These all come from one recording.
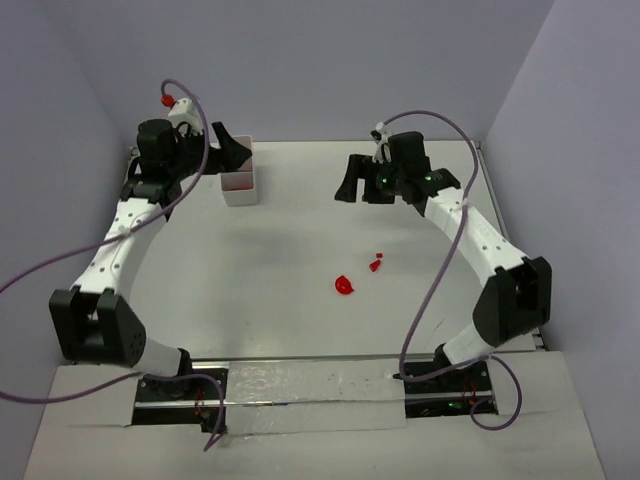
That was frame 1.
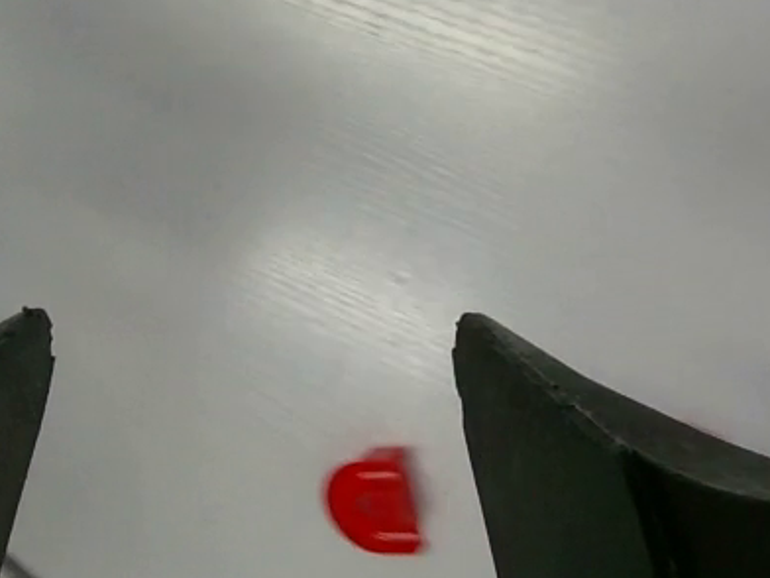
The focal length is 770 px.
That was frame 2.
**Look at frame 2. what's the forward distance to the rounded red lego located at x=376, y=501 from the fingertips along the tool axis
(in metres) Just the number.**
0.049

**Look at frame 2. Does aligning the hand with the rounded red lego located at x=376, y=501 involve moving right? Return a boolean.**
True

